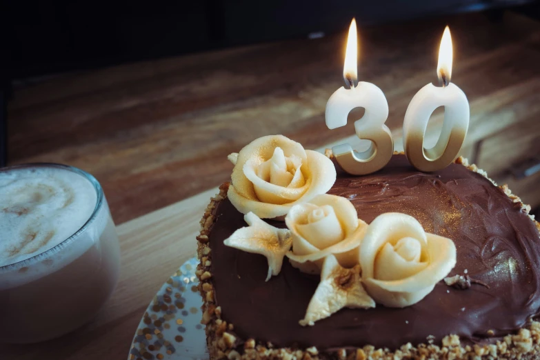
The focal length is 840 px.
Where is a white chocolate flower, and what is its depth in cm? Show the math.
Position in the image: (276, 176)
Edge pixels: (230, 186), (333, 167)
Span in pixels = √((333 − 230)² + (186 − 167)²) = 105 px
Actual span ≈ 4.9 cm
Distance = focal length × actual span ÷ span in pixels = 840 × 4.9 ÷ 105 = 39.2 cm
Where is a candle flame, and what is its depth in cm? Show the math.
Position in the image: (351, 56)
Edge pixels: (351, 87), (353, 18)
Span in pixels = √((353 − 351)² + (87 − 18)²) = 69 px
Actual span ≈ 3.3 cm
Distance = focal length × actual span ÷ span in pixels = 840 × 3.3 ÷ 69 = 40.2 cm
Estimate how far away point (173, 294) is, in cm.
45.3
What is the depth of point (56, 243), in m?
0.40
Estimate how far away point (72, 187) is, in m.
0.43
